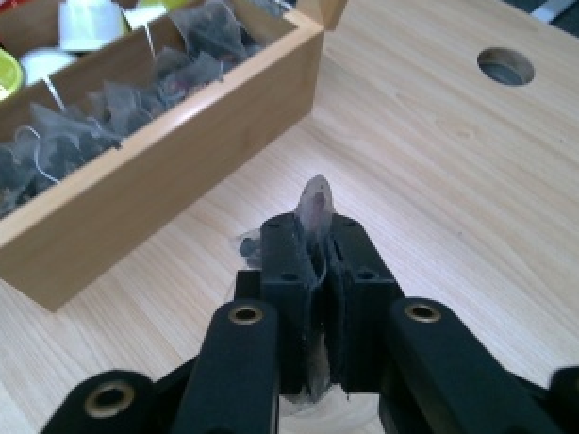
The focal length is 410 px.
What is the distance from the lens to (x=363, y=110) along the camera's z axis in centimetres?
32.9

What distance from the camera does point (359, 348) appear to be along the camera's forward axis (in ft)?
0.260

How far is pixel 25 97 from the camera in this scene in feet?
0.719

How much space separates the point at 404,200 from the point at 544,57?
217mm

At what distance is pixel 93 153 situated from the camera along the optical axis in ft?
0.701

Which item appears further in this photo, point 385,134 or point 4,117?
point 385,134

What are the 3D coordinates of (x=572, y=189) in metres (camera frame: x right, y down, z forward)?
(0.205, -0.020, 0.304)

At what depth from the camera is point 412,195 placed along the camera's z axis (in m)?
0.292

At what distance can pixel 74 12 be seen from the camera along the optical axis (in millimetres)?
256

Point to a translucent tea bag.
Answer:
(314, 206)

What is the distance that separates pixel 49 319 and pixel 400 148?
261 millimetres

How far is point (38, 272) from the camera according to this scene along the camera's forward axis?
0.202m

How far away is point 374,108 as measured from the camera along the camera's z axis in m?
0.331

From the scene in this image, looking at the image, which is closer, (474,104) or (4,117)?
(4,117)

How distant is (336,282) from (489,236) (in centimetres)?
23.3

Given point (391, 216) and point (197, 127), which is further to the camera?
point (391, 216)

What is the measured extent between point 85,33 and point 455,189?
0.271m

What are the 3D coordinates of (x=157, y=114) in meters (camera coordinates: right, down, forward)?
(-0.079, -0.062, 0.243)
